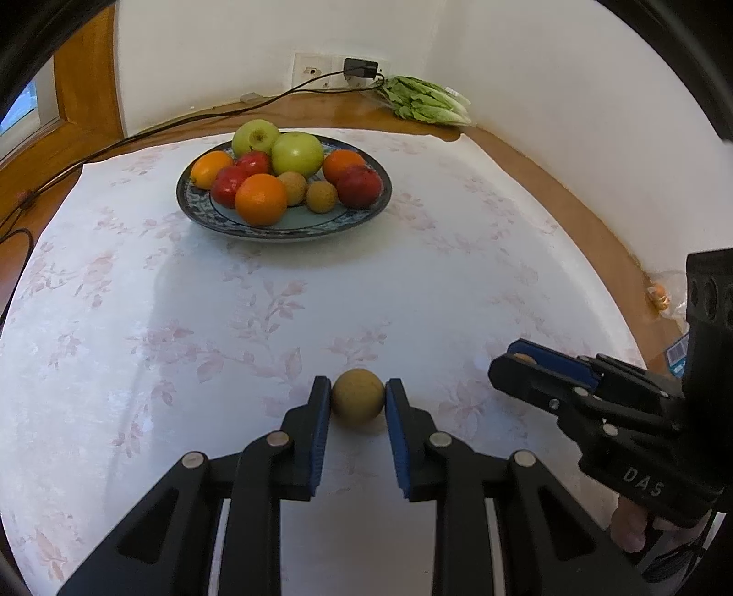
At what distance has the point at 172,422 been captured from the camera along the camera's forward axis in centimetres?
10.6

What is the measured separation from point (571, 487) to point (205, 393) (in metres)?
0.23

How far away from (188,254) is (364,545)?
0.19 metres

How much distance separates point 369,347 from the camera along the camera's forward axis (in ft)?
0.50

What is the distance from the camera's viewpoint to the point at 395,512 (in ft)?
0.35

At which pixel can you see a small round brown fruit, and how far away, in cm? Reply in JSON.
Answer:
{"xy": [358, 400], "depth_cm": 11.2}

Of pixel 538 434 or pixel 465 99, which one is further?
pixel 465 99

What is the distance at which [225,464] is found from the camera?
0.234 feet

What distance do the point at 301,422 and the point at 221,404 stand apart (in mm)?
54

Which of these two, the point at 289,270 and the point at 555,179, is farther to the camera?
the point at 555,179

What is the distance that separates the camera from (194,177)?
0.556 ft

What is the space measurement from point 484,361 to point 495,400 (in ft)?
0.09

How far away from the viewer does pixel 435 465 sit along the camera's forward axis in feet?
0.24

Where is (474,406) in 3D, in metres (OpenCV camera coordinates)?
(0.066, 0.051, 0.143)

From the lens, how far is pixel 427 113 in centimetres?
42.7

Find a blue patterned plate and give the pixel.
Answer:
[284, 232]

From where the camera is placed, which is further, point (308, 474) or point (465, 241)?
point (465, 241)

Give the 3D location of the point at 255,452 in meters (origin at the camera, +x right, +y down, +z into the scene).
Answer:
(-0.030, 0.040, 0.072)

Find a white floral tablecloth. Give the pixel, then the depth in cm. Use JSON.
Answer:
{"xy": [412, 274], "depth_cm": 18.9}

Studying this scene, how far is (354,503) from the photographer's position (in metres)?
0.11

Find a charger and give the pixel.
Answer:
(361, 68)
